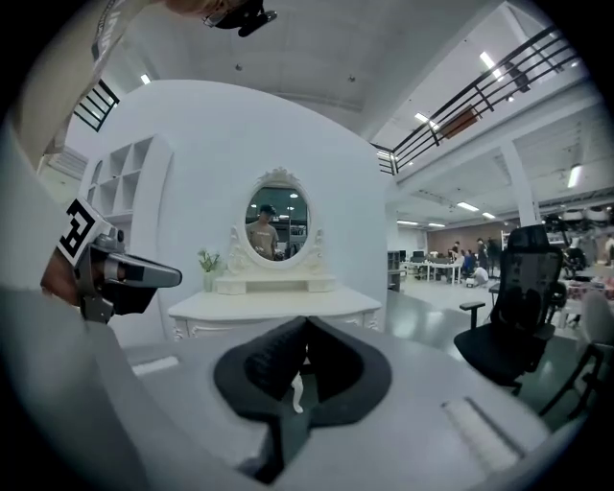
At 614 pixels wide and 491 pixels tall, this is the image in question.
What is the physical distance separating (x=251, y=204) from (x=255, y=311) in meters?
0.755

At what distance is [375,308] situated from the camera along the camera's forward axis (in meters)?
0.630

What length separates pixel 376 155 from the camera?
4.236 ft

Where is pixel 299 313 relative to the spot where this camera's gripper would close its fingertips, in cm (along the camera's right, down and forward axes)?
(-3.0, 23.1, 45.3)

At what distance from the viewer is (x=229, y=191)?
942mm

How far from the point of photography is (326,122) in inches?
46.88

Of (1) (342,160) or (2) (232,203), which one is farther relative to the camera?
(1) (342,160)

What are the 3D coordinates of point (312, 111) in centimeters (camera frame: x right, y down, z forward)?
(3.4, -135.1, 116.8)

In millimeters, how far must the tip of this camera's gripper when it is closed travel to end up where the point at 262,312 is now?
543

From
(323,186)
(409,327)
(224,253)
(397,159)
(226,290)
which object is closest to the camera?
(226,290)

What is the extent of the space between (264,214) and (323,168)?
61.7cm

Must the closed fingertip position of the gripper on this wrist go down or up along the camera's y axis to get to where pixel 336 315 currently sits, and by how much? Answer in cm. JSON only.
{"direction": "down", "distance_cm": 24.9}

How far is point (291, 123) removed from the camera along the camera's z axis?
1097mm

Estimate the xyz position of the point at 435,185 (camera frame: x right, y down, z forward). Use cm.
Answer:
(314.0, -146.0, 277.5)

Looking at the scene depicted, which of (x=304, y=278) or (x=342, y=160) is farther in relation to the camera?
(x=342, y=160)

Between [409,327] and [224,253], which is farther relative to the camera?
[409,327]

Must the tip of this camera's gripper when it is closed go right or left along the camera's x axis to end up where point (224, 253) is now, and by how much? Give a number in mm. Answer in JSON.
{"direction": "left", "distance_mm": 569}

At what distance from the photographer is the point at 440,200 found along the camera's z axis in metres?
3.450

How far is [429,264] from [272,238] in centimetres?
538.3

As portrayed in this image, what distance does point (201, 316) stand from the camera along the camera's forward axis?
0.472m

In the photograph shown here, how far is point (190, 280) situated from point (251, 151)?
1083 mm

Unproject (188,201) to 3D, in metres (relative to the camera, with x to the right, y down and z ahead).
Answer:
(-0.895, -0.314, 0.870)

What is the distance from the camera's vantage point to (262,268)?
3.068 feet

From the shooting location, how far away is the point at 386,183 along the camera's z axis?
327.1 centimetres

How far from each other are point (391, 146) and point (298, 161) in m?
4.337

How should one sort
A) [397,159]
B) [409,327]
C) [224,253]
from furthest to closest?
[397,159] → [409,327] → [224,253]

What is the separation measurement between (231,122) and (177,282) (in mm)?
1495
